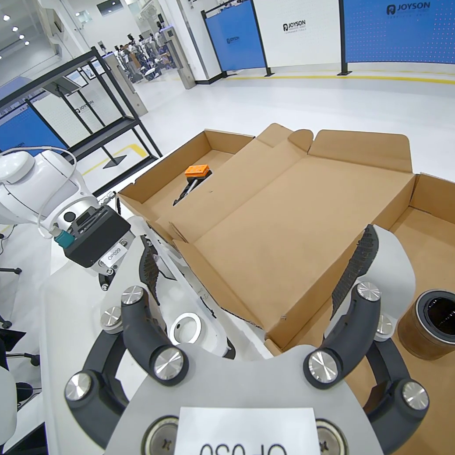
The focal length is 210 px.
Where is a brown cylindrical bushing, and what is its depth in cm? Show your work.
Pixel: (454, 328)
Opposite edges: (421, 295), (450, 351)
Apparent span = √((450 − 421)² + (351 − 295)²) = 63 px
Real span ≈ 5.2 cm
Distance from the camera = focal length × real span ÷ apparent span = 210 × 5.2 ÷ 63 = 17.3 cm
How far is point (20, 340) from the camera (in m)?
1.423
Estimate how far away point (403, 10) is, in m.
1.649
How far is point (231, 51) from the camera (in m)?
3.459
